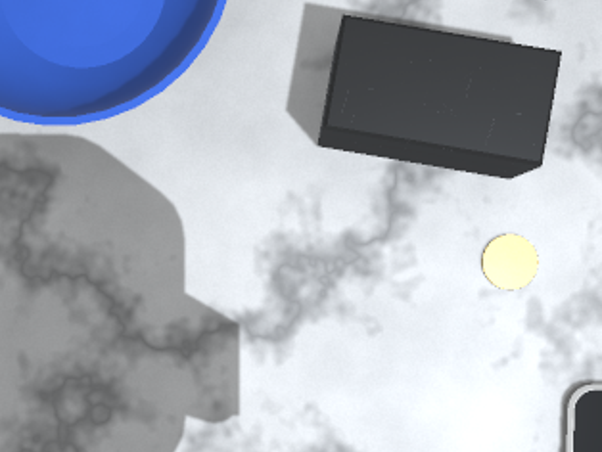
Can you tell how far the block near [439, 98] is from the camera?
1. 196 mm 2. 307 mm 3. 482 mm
2

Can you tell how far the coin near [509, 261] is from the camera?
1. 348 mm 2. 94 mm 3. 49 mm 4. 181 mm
1

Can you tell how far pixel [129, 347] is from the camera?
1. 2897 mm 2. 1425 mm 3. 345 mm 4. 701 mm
3

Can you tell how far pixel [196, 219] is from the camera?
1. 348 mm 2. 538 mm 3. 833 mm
1

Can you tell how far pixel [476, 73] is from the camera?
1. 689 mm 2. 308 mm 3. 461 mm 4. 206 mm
2

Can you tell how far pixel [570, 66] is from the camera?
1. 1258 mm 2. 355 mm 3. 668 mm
2

